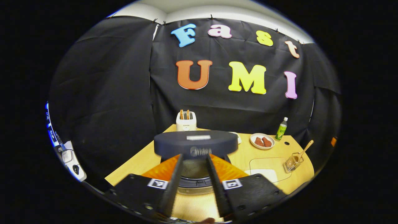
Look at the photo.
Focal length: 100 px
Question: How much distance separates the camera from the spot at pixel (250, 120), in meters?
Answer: 0.80 m

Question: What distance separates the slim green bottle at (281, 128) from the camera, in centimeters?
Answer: 53 cm

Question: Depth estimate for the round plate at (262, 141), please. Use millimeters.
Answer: 584 mm

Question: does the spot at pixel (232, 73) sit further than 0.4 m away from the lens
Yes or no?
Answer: Yes

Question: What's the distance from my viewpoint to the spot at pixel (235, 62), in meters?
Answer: 0.69 m

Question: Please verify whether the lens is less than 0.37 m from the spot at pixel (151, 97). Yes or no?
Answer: No

